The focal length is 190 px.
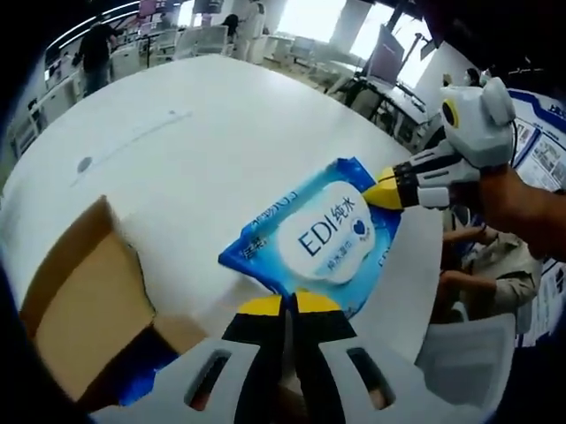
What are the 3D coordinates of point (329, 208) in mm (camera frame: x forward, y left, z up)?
(162, -35, 1)

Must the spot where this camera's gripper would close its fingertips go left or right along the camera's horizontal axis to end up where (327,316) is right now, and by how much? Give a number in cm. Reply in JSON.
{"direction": "right", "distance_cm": 2.1}

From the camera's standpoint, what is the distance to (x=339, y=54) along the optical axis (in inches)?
109.85

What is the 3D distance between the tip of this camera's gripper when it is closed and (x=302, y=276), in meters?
0.012

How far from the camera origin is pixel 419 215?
317mm

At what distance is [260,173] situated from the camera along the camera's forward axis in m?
0.254

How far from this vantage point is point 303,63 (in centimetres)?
321.7

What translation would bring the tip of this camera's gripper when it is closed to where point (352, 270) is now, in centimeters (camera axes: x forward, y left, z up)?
(2.1, -5.5, 0.0)

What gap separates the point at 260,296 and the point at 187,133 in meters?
0.277

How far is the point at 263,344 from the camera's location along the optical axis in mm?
60

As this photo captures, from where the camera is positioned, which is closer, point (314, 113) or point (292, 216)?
point (292, 216)

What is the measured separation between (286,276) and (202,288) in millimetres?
94

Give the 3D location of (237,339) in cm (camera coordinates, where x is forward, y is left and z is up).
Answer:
(6.2, 2.2, -5.4)

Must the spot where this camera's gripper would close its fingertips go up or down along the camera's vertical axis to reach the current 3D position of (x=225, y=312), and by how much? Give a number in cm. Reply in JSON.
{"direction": "down", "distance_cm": 4.4}

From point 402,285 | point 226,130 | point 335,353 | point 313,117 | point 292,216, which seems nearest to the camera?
point 335,353

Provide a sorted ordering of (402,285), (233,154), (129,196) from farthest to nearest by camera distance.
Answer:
(233,154) > (402,285) > (129,196)

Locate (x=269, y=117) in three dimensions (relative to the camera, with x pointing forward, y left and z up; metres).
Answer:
(0.350, 0.043, 0.191)

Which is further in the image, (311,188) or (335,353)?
(311,188)

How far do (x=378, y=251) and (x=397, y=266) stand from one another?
10.5 centimetres

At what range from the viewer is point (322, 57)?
296.1cm

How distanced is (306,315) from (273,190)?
184 millimetres

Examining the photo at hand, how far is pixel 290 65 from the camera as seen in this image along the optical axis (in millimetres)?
3373

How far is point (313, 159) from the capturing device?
306 mm

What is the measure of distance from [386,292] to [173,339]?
23.5cm

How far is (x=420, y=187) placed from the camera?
0.138 m

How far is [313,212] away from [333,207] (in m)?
0.023

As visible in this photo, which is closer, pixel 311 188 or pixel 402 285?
pixel 311 188
